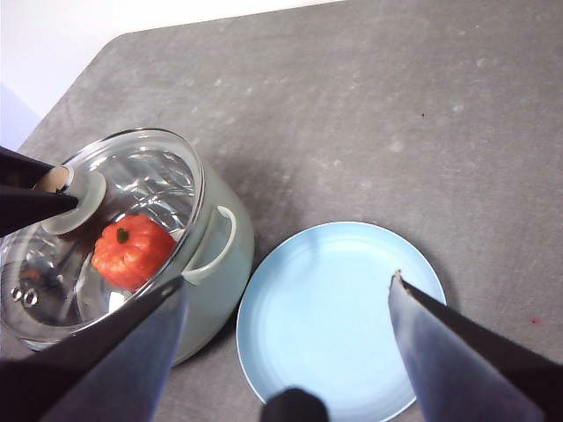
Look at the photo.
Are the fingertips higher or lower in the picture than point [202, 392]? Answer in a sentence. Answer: The fingertips are higher in the picture.
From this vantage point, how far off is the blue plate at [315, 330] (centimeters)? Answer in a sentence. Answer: From where the picture was taken, the blue plate is about 39.1 centimetres away.
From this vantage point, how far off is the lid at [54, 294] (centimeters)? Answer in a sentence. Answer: From where the picture was taken, the lid is about 41.2 centimetres away.
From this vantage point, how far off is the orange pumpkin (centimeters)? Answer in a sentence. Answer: From where the picture was taken, the orange pumpkin is about 39.7 centimetres away.
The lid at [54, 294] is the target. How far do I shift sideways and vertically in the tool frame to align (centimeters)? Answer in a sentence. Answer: To line the gripper up with the lid at [54, 294] in its own frame, it should move 24.1 centimetres left and 15.8 centimetres down.
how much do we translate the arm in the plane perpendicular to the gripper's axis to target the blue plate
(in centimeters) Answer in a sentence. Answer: Lining up the fingers on the blue plate means moving them 2.7 centimetres right and 18.0 centimetres down.
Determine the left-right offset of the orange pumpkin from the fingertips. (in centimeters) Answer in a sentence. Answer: The left/right gap between the gripper fingers and the orange pumpkin measures 15.3 centimetres left.
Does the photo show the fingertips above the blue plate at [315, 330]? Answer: Yes.
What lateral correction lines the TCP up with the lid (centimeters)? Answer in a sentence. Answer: The TCP must translate sideways to align with the lid, by 24.1 centimetres left.
